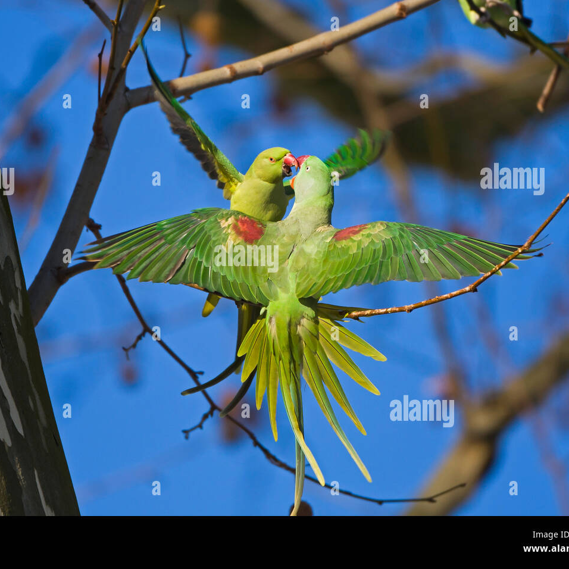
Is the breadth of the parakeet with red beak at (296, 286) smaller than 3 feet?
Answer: Yes.
